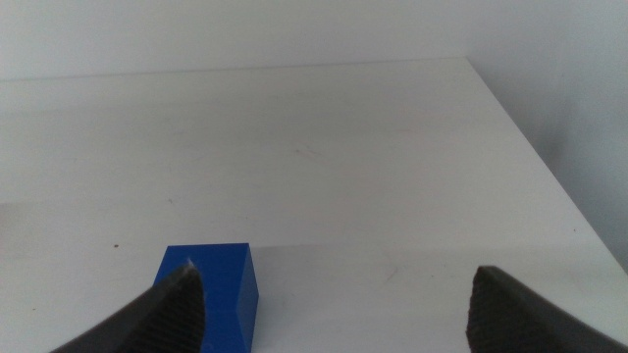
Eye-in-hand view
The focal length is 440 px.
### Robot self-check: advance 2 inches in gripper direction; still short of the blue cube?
Yes.

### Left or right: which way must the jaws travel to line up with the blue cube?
Left.

